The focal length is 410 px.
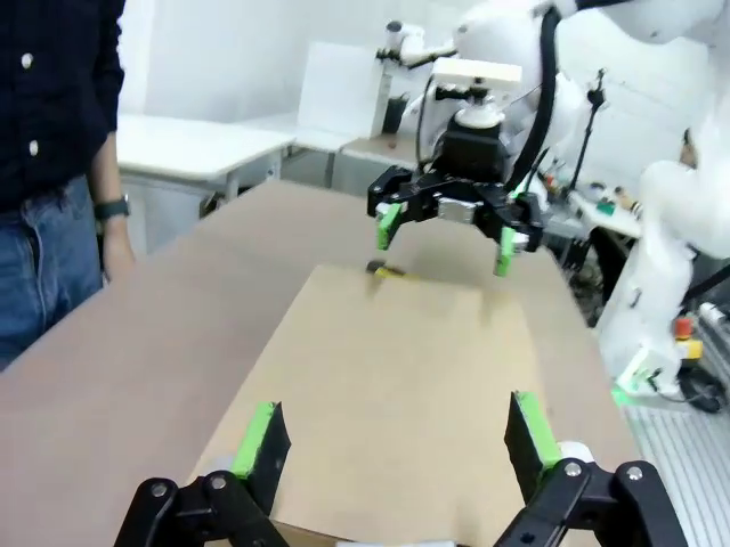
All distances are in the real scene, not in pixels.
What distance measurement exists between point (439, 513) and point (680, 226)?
0.598 meters

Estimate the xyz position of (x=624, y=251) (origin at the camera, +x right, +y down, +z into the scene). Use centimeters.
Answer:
(123.3, -13.5, 169.8)

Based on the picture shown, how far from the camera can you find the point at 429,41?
105.43 inches

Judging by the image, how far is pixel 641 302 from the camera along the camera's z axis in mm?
586

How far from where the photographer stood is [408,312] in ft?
1.020

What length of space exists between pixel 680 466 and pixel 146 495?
0.717 metres

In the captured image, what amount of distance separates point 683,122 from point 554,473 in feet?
12.576

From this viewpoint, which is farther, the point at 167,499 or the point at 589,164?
the point at 589,164

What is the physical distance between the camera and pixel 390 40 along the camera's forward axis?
150.0 centimetres

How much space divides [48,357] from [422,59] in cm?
155.7

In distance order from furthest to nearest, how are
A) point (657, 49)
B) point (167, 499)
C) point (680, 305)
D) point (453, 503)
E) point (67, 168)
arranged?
point (657, 49) → point (680, 305) → point (67, 168) → point (453, 503) → point (167, 499)

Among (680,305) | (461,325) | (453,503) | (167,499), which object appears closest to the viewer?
(167,499)

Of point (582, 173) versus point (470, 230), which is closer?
point (470, 230)

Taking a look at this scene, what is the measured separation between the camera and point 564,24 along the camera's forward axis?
2.417 meters

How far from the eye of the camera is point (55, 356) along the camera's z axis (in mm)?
298

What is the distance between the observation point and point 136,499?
0.272ft

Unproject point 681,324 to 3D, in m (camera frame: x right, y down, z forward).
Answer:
(0.663, 0.094, 0.684)

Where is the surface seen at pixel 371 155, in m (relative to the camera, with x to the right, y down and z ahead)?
(0.025, -0.514, 1.659)

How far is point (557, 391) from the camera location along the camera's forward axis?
39.6cm

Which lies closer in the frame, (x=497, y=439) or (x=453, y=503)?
(x=453, y=503)

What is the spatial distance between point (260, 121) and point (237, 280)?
201.0 centimetres

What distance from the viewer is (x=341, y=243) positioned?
609mm

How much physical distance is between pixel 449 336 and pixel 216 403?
191mm
